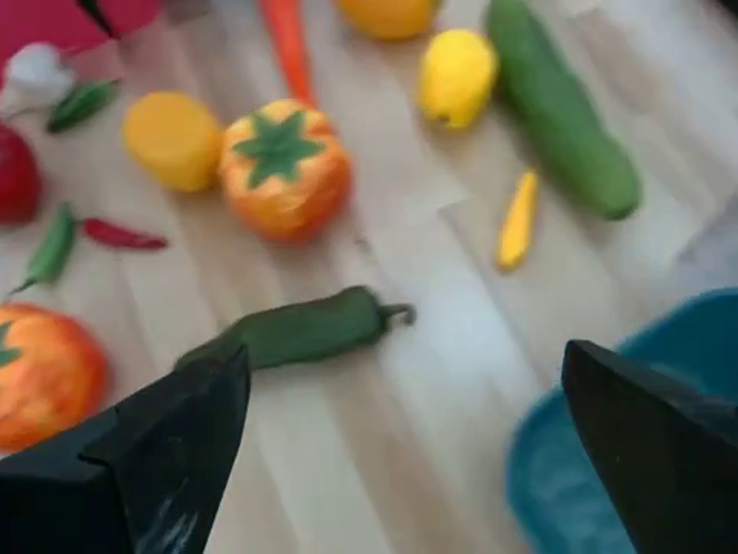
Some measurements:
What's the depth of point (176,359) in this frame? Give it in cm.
29.6
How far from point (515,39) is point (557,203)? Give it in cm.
10.4
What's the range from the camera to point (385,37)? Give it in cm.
35.5
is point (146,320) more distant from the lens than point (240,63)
no
